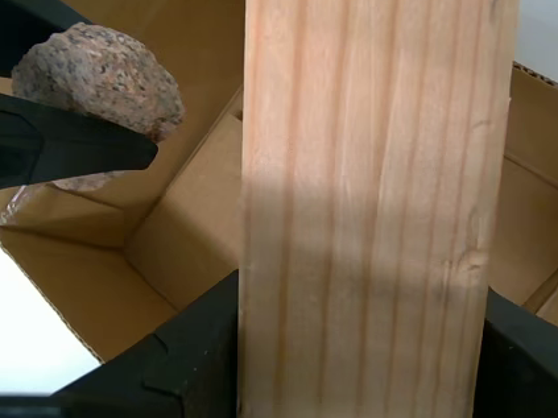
What's the camera's distance to the surface at (131,363)? (in inches) 2.6 in
Calculate the distance from the surface at (190,350) to the surface at (140,15). (in inches) 9.0 in
What's the depth of the surface at (401,177) in this frame? (in inches) 2.8 in
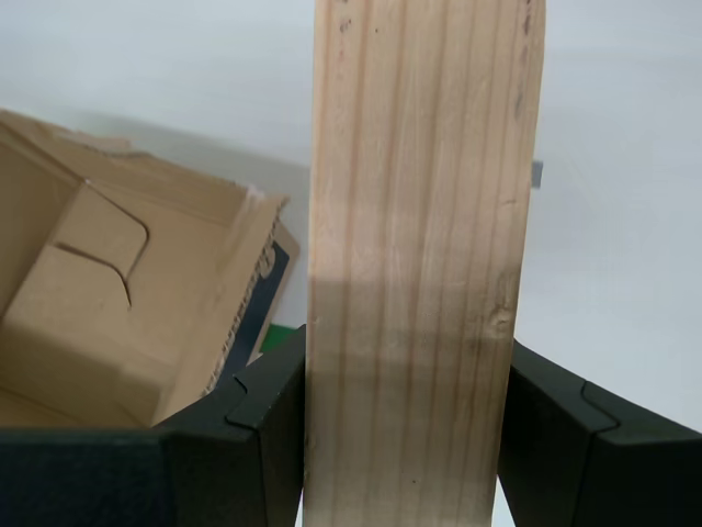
What's the camera's distance to the surface at (359,314)? (in inches) 3.0 in
Calculate the distance from the surface at (226,320) to the surface at (603,170). (in inches) 13.2 in
What's the depth of the surface at (603,170) in this frame? (in inches) 14.1 in
